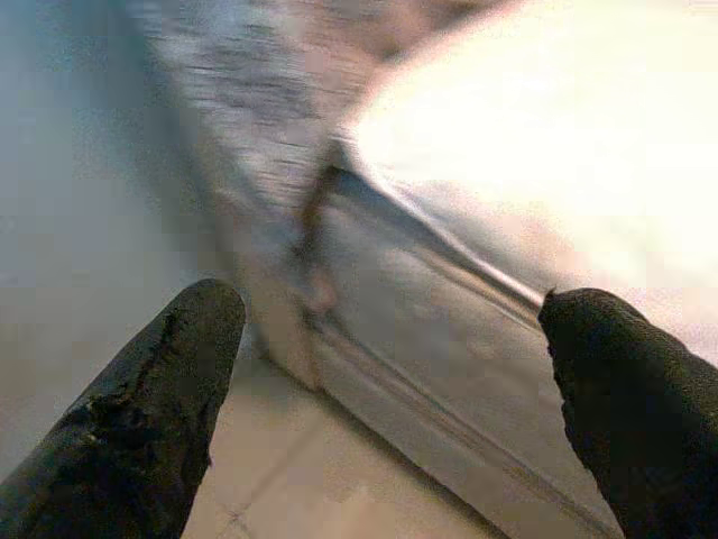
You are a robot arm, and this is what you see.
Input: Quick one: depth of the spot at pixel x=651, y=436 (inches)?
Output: 2.7 inches
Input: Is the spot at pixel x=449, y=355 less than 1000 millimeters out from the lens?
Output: yep
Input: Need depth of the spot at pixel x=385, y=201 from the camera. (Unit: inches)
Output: 16.4 inches
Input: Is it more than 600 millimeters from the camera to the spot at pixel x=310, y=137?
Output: nope
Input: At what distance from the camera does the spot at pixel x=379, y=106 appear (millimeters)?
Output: 434 millimeters
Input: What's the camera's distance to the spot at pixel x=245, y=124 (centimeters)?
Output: 36.3 centimeters
